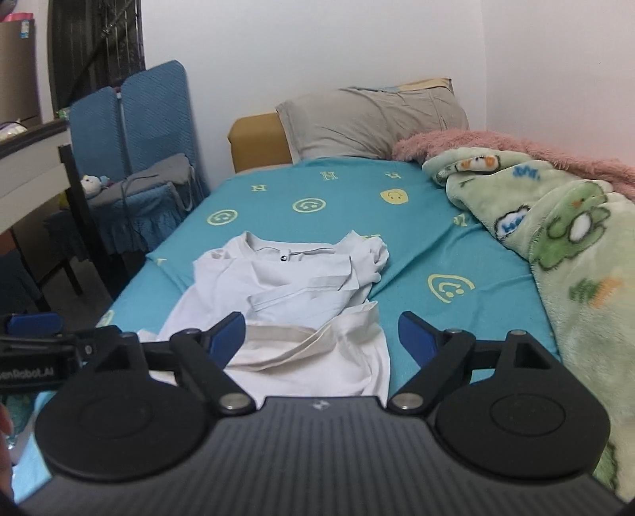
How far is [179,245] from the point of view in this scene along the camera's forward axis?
546 mm

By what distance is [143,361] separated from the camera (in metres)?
0.067

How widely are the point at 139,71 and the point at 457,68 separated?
144.1cm

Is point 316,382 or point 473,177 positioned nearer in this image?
point 316,382

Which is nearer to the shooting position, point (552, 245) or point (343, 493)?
point (343, 493)

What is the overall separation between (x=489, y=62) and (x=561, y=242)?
3.352ft

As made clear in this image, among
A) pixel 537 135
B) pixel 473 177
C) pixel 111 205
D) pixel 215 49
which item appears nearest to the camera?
pixel 473 177

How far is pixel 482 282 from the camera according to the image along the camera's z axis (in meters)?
0.390

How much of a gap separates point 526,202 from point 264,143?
881 mm

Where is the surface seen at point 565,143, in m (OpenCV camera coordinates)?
(0.699, -0.296, 0.597)

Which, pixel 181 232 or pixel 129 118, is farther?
pixel 129 118

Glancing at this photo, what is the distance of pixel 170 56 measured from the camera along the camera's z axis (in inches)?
38.74

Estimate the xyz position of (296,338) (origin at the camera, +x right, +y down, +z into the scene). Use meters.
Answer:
(-0.026, 0.089, 0.274)

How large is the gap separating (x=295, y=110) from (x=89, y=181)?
0.970 metres

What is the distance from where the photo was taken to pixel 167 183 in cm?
92.0

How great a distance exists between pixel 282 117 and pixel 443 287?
866 millimetres

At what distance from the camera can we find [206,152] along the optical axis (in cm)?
120.9

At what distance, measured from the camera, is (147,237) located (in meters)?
0.937

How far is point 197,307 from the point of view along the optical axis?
0.357m

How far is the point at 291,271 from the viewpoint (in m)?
0.370

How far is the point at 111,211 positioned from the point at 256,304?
892 mm

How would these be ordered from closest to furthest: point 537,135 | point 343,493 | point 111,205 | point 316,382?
point 343,493
point 316,382
point 537,135
point 111,205

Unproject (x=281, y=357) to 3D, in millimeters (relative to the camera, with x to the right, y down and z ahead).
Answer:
(-37, 99, 250)
